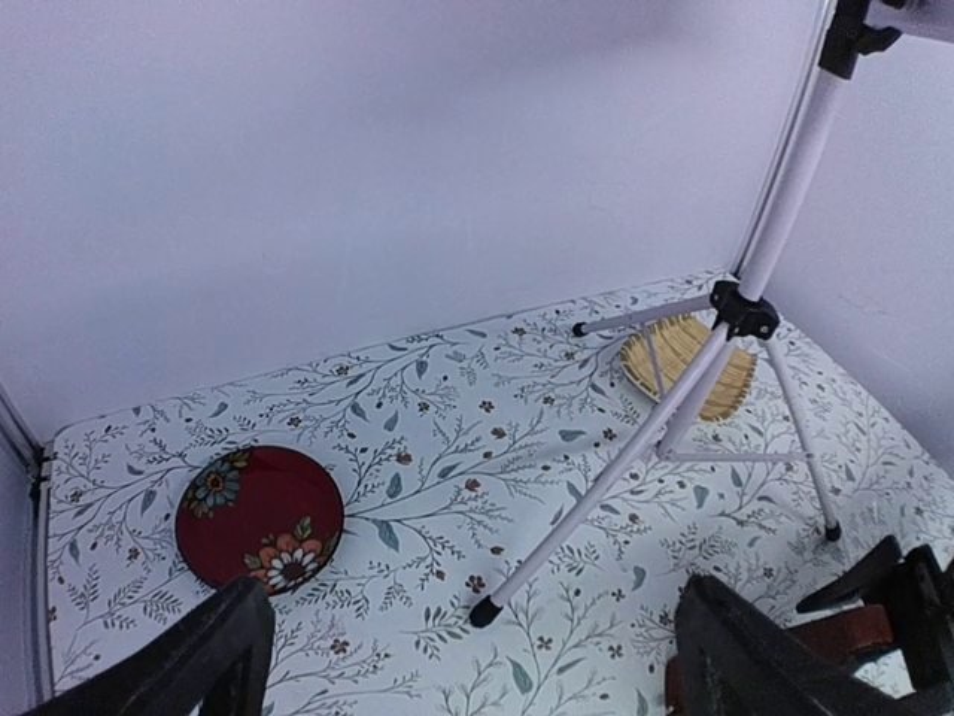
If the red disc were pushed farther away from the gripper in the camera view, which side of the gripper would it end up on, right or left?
left

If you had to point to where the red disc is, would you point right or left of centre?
left

